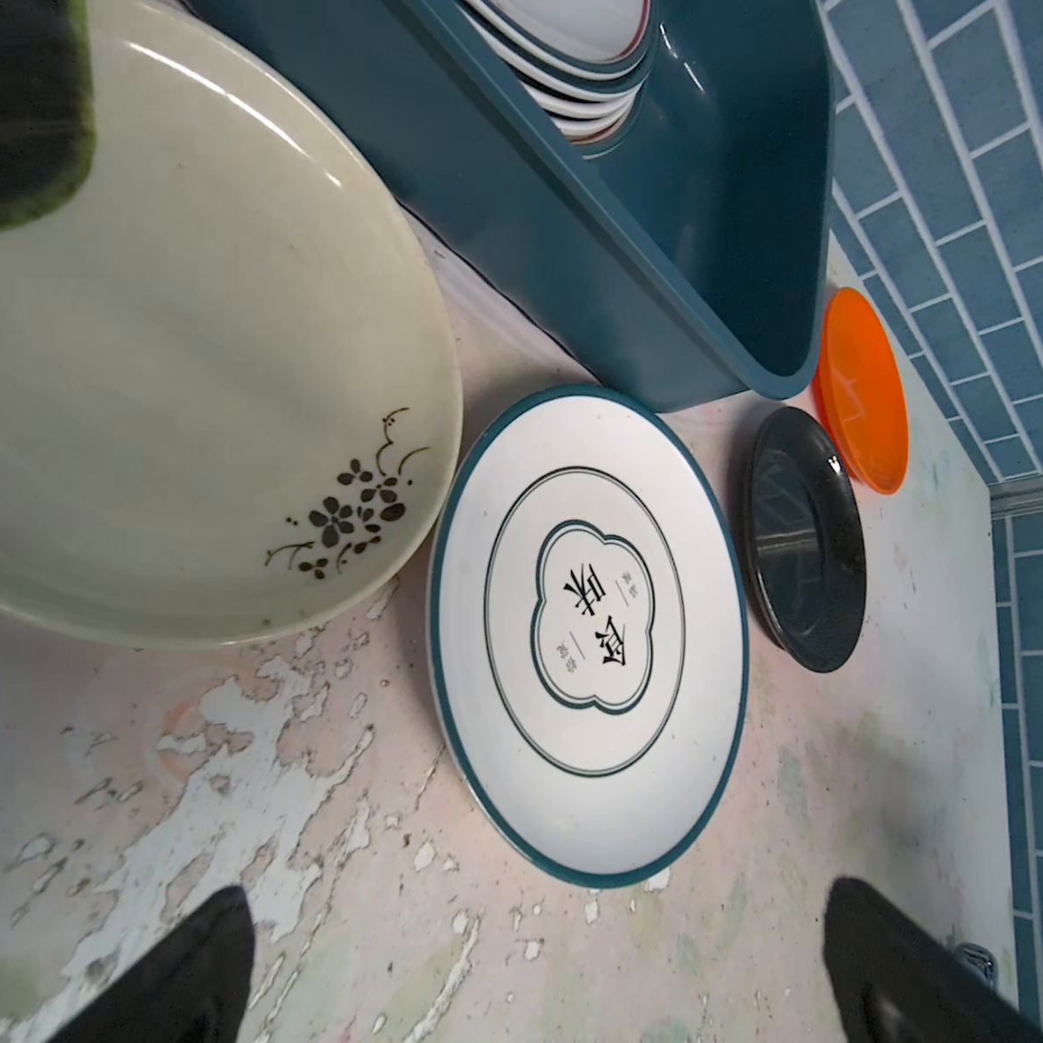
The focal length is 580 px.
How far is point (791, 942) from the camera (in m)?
0.320
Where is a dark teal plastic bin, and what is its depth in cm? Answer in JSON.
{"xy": [654, 248], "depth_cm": 18.1}
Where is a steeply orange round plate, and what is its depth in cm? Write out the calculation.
Location: (857, 381)
Edges: (833, 296), (887, 493)
Size in the image = sqrt((887 - 833)^2 + (493 - 296)^2) = 204 px
Physical size: about 15.0 cm
Distance from the camera = focal length * physical size / size in the image = 580 * 15.0 / 204 = 42.6 cm
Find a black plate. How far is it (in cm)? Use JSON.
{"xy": [805, 545], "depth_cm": 37.3}
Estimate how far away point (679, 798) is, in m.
0.261
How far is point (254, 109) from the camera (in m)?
0.162
